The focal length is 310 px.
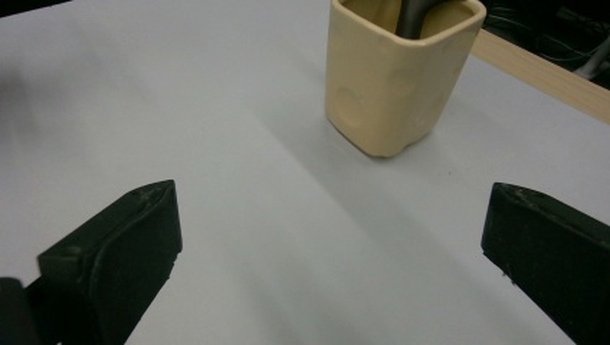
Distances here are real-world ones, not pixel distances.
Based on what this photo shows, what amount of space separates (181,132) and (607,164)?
1.207ft

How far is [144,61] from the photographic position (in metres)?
0.356

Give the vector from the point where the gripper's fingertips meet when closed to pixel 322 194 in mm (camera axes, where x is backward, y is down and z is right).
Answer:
(-134, 11, 6)

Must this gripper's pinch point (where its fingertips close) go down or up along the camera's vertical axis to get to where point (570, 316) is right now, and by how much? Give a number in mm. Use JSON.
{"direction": "down", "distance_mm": 24}

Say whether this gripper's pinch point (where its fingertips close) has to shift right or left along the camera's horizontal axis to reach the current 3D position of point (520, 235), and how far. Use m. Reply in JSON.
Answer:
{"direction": "right", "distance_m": 0.044}

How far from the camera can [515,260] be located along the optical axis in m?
0.078

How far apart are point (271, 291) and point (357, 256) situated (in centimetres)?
6.3

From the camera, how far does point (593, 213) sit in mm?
233

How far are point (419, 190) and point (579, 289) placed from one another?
0.614 feet

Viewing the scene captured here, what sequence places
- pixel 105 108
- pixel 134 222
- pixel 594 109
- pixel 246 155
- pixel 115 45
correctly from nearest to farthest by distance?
1. pixel 134 222
2. pixel 246 155
3. pixel 105 108
4. pixel 594 109
5. pixel 115 45

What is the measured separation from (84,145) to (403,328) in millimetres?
299

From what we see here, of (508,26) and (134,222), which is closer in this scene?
(134,222)

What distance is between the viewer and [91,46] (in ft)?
1.224

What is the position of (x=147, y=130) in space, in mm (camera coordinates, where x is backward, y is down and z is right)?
(-291, -39, -147)

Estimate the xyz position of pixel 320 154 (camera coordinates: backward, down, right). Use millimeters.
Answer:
(-270, -15, 13)

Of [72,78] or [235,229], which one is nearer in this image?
[235,229]

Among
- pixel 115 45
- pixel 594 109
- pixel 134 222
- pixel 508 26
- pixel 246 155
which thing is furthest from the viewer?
pixel 508 26

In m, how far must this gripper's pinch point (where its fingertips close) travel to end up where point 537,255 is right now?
0.062

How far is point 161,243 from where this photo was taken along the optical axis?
7.5cm

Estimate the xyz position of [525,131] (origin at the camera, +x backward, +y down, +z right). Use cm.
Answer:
(-28.3, -3.7, 20.2)

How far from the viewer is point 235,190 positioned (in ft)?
0.820

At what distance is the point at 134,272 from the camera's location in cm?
6.4

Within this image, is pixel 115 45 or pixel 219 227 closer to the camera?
pixel 219 227

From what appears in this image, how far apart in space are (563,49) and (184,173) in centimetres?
185.5

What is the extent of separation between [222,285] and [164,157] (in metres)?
0.128

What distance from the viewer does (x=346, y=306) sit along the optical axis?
0.645ft

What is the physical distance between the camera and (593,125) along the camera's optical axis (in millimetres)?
286
